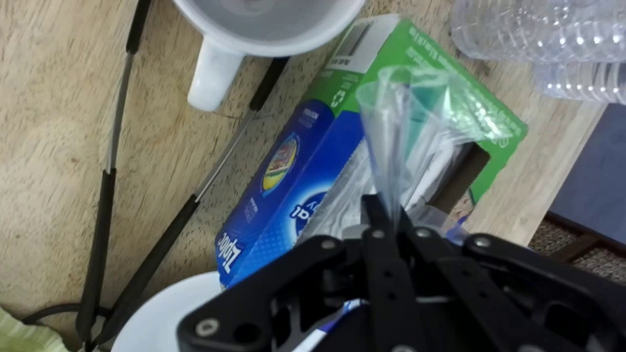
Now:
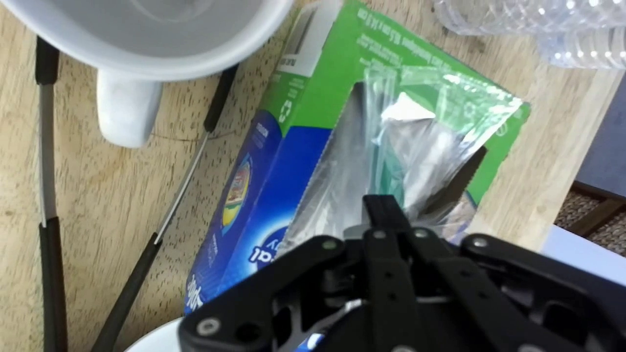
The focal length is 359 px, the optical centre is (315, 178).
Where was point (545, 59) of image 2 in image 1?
[539, 88]
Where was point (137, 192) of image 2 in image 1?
[183, 157]
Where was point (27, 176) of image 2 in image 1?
[95, 130]
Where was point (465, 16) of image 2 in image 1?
[477, 42]
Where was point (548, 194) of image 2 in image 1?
[531, 208]
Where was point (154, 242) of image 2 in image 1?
[193, 203]
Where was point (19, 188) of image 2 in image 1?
[87, 139]
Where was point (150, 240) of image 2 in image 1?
[188, 201]
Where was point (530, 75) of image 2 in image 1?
[525, 100]
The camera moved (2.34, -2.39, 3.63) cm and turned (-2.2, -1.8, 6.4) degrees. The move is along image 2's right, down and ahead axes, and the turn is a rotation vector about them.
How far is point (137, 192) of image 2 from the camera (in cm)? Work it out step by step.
Same point in image 1: (183, 157)
Lens distortion: small
Corrected for the turn = (183, 157) rotated by (2.2, 1.8, -6.4) degrees = (193, 158)
Disparity in x = 193 - 137 = 56 px
Pixels from centre = 193 - 315 = -122 px
Depth = (focal length · move right - pixels from centre · move ahead) / disparity = (359 · 2.34 - (-122) · 3.63) / 56 = (840.06 - (-442.86)) / 56 = 1282.92 / 56 = 22.9 cm
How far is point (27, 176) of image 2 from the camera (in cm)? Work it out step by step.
Same point in image 1: (95, 130)
Lens distortion: small
Corrected for the turn = (95, 130) rotated by (2.2, 1.8, -6.4) degrees = (105, 141)
Disparity in x = 105 - 27 = 78 px
Pixels from centre = 105 - 315 = -210 px
Depth = (focal length · move right - pixels from centre · move ahead) / disparity = (359 · 2.34 - (-210) · 3.63) / 78 = (840.06 - (-762.3)) / 78 = 1602.36 / 78 = 20.5 cm
